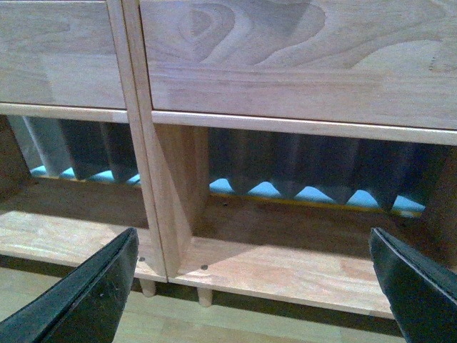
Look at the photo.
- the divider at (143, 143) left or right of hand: left
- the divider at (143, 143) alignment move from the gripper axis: left: 5.3 inches; down: 3.9 inches
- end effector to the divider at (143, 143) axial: 12.2 inches
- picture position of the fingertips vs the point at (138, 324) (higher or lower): higher
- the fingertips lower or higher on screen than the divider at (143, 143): lower
